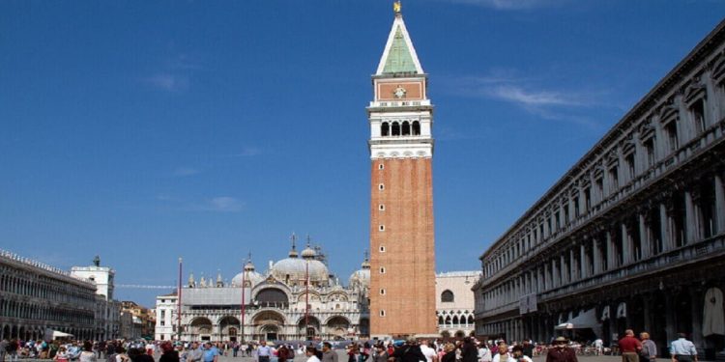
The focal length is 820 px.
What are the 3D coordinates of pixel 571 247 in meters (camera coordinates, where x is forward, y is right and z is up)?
(47.78, 12.12, -3.86)

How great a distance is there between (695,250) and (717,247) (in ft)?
6.94

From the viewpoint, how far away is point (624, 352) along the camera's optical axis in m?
18.8

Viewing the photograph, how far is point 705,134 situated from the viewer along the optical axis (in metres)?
28.7

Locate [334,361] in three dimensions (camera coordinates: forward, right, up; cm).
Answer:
(2006, -67, -440)

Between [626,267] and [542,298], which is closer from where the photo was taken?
[626,267]

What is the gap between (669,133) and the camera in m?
32.9

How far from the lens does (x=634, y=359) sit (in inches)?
733

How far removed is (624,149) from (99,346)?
46.7 metres

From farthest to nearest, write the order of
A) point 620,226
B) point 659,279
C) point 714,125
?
point 620,226
point 659,279
point 714,125

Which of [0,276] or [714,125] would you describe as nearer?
[714,125]

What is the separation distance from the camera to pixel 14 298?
77500 millimetres

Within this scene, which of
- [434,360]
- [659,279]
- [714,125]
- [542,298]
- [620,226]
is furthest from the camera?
[542,298]

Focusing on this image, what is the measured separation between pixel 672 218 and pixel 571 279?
54.3ft

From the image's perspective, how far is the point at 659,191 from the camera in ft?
109

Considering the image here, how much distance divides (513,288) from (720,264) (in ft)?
138

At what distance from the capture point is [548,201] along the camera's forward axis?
180 feet

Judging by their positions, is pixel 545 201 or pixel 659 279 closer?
pixel 659 279

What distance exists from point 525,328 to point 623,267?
26.0 metres

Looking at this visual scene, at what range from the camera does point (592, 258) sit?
146 feet

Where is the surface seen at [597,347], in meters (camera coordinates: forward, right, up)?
(39.62, 11.31, -7.99)

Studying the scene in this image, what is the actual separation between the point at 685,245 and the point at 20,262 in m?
67.3

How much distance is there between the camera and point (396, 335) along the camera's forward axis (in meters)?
79.6
